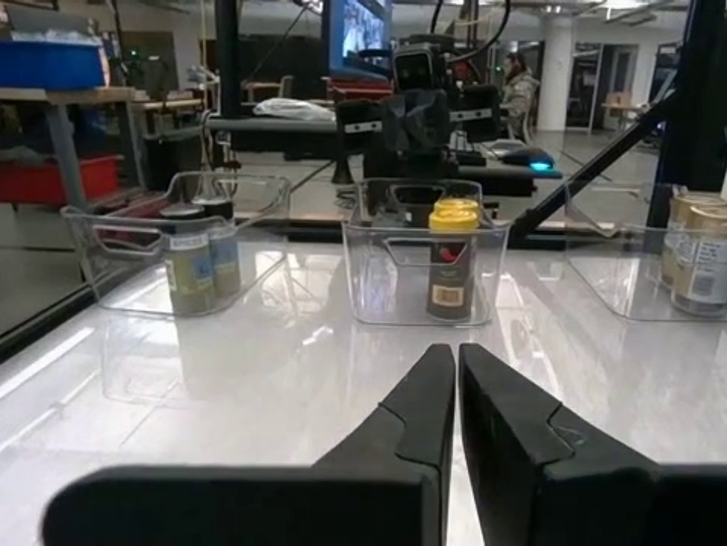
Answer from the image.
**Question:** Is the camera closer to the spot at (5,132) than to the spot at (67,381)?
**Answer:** No

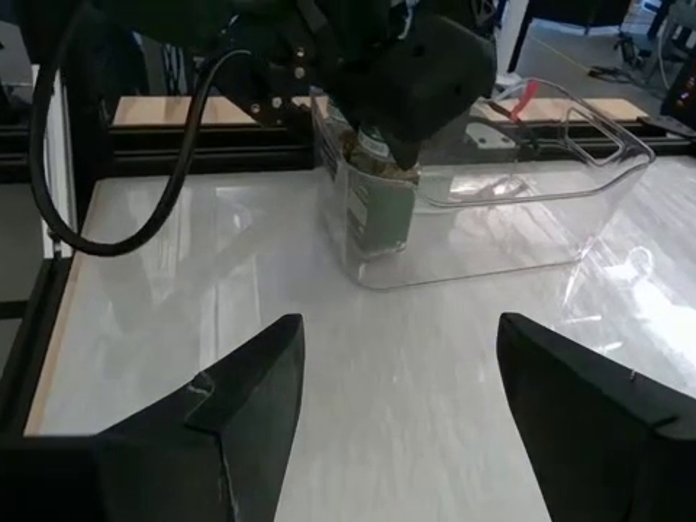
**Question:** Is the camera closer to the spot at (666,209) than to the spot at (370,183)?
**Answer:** No

